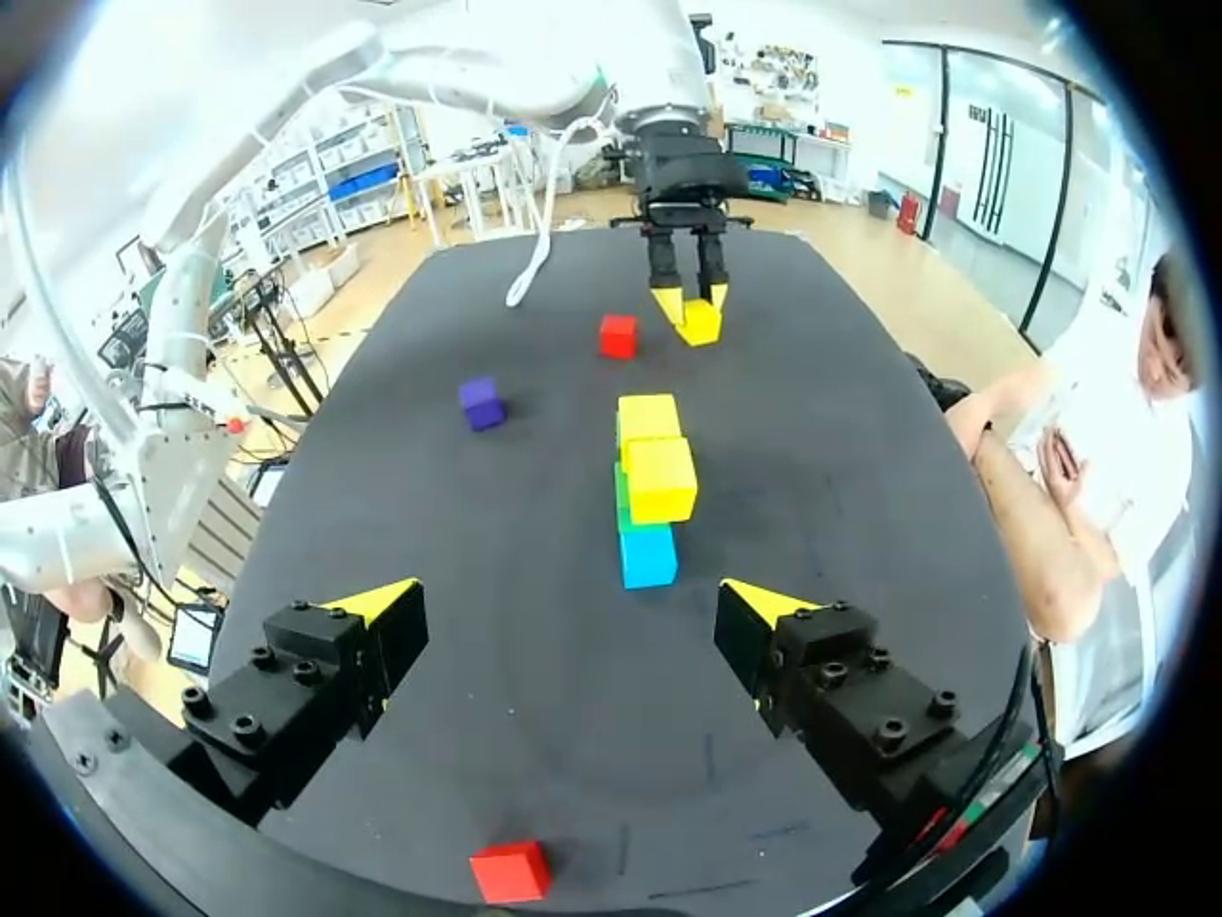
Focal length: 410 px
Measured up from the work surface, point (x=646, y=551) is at 3.0 cm.
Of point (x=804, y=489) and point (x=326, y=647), point (x=326, y=647) is higher.
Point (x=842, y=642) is 16.4 cm above the work surface.
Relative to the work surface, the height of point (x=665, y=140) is 19.7 cm.
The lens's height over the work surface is 23.9 cm.
